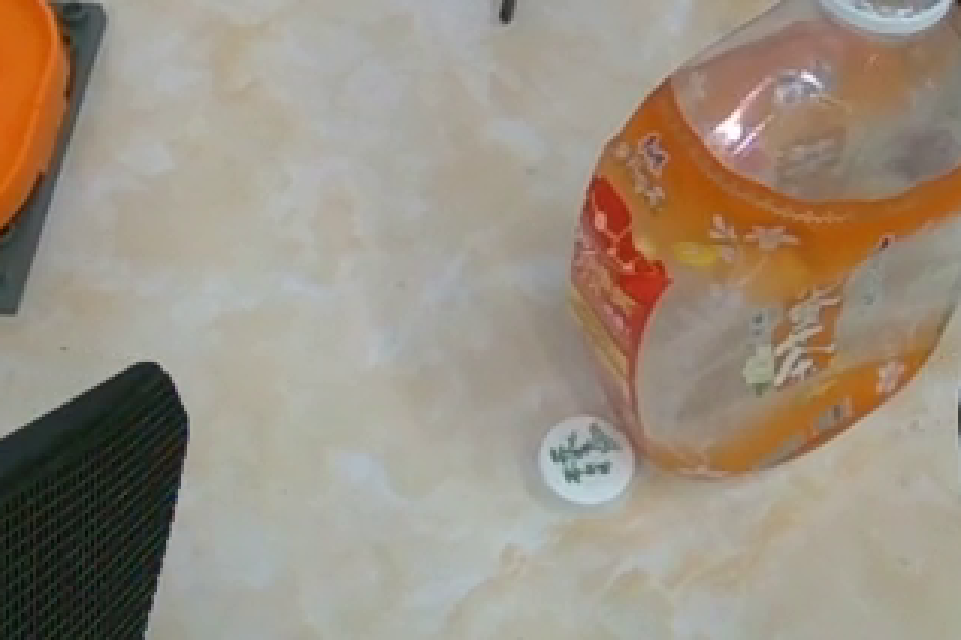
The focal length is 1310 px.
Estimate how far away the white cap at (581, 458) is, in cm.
39.6
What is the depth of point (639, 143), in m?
0.305
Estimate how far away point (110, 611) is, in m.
0.122
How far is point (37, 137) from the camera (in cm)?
43.3
